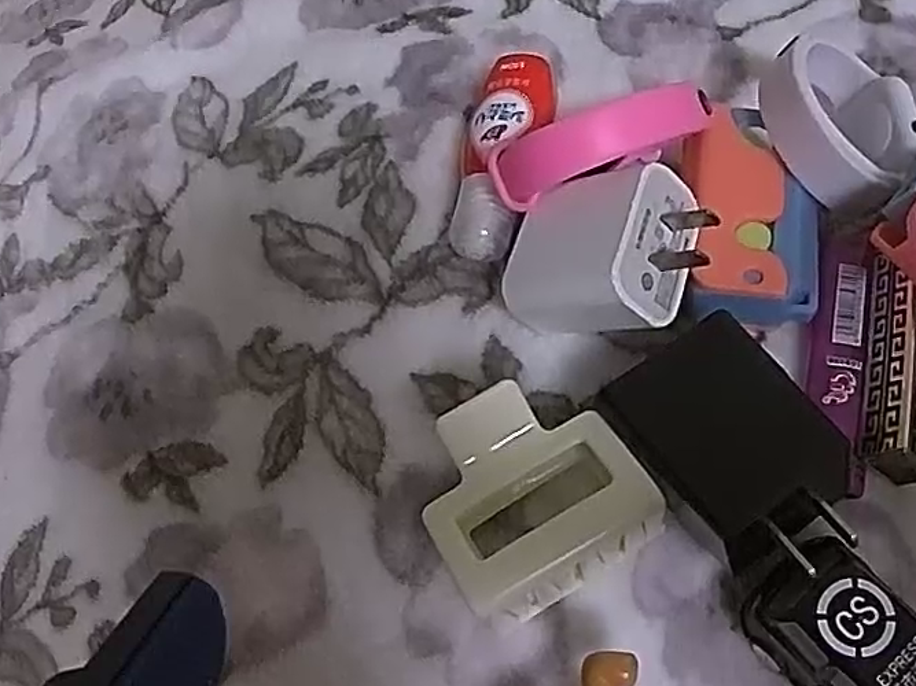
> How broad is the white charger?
4.8 centimeters.
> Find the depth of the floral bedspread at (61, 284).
26.9 centimeters.
